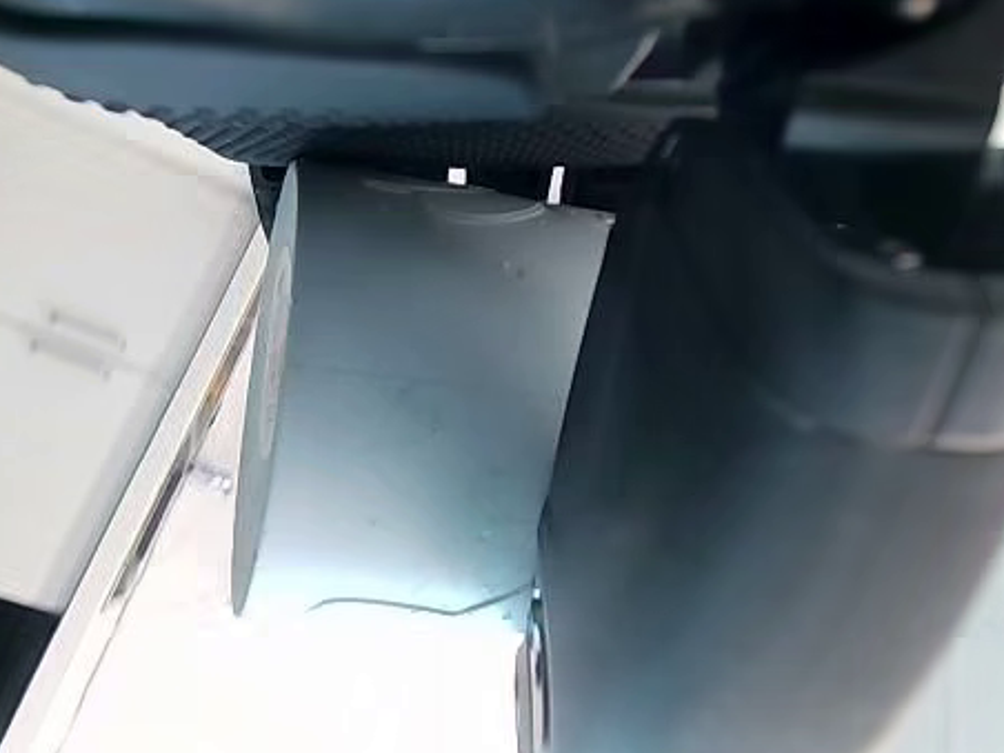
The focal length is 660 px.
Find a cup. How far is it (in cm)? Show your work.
Pixel: (414, 418)
Edges: (378, 606), (448, 185)
Size in pixels = sqrt((448 - 378)^2 + (606 - 185)^2) = 427 px
Physical size ≈ 5.7 cm
Depth = focal length * physical size / size in pixels = 660 * 5.7 / 427 = 8.8 cm
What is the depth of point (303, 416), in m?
0.080
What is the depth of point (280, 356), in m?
0.083
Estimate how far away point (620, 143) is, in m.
0.075
